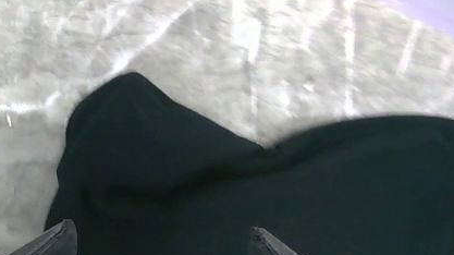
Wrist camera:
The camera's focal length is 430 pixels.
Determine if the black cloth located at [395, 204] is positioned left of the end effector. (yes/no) no
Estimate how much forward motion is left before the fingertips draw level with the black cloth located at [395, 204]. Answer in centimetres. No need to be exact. About 15cm along the axis.
